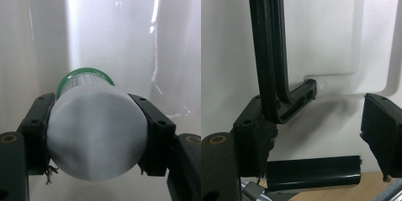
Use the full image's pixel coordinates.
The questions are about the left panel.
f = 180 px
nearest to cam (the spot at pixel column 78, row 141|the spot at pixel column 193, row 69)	The spot at pixel column 78, row 141
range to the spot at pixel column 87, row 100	74 mm
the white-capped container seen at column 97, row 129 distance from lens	77 mm
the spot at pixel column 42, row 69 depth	161 mm
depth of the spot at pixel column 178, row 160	72 mm
